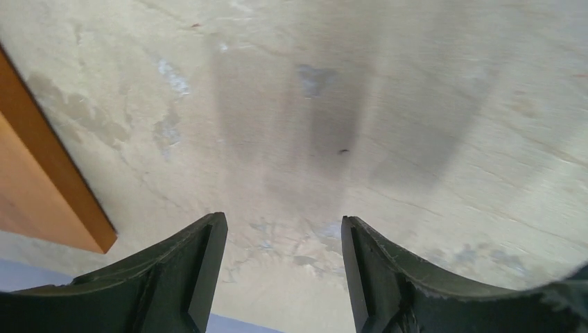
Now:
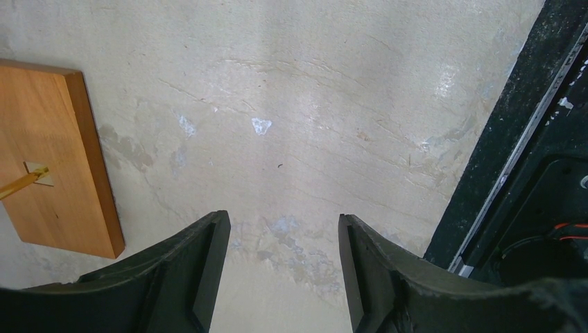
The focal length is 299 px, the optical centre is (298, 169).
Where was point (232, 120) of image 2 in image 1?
[257, 69]
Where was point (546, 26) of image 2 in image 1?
out of view
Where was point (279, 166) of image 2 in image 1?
[341, 152]
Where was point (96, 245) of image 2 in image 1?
[76, 239]
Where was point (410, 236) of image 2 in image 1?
[542, 260]
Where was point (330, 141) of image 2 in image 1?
[449, 115]
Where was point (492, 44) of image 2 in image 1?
out of view
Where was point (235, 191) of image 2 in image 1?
[263, 183]
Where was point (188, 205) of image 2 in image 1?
[192, 197]
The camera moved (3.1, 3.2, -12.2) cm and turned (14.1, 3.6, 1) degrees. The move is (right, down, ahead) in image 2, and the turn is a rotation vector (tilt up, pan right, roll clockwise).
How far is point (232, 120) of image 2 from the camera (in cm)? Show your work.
Match in image 1: (257, 69)
Lens distortion: small
Without the rotation = (257, 69) rotated by (-14.1, -3.6, -1) degrees = (239, 146)
Parallax in y = 146 − 120 = 26 px
Pixels from centre = 146 − 169 = -23 px
Depth = (focal length × move down − pixels from centre × move ahead) ÷ parallax = (299 × 3.2 − (-23) × (-12.2)) ÷ 26 = (956.8 − 280.6) ÷ 26 = 676.2 ÷ 26 = 26.0 cm
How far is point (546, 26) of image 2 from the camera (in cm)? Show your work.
Match in image 1: out of view, so can't triangulate
Depth ≈ 19.7 cm
